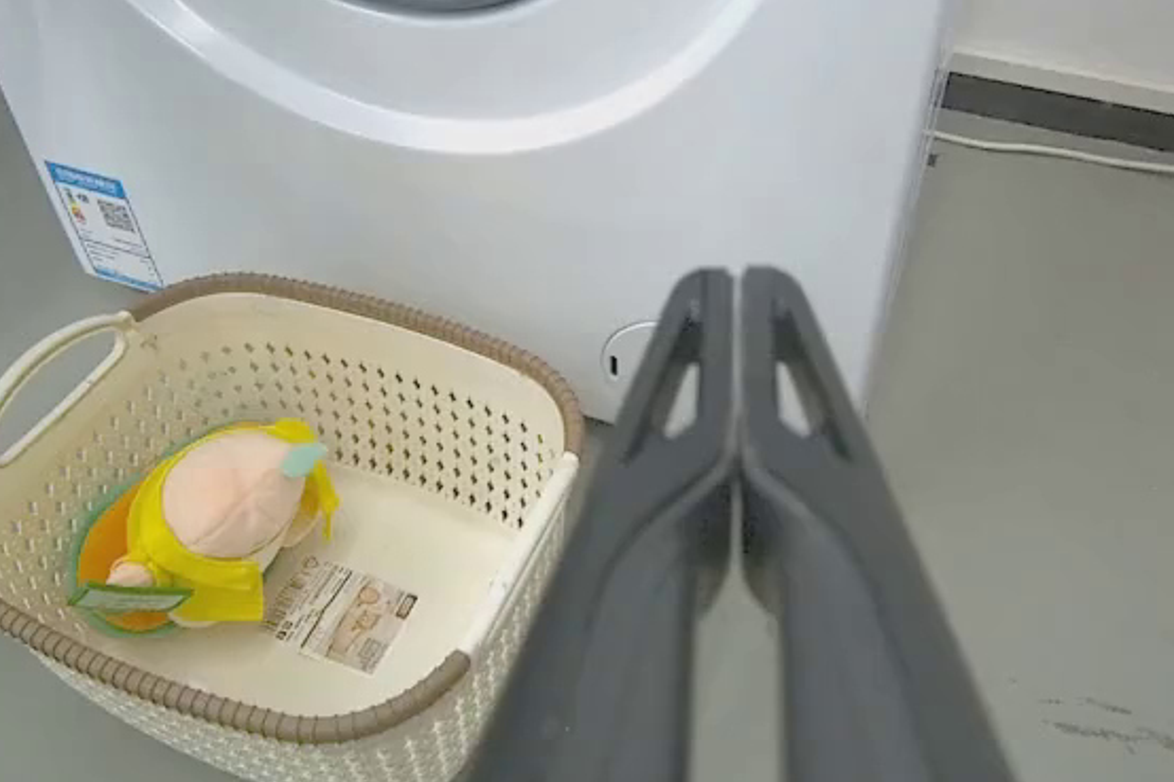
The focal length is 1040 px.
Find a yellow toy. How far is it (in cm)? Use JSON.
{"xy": [183, 541], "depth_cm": 52.3}
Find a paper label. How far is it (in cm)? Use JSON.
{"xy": [344, 611], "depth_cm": 61.8}
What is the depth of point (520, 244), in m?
0.626
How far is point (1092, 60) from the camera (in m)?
1.009
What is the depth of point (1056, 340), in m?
0.840
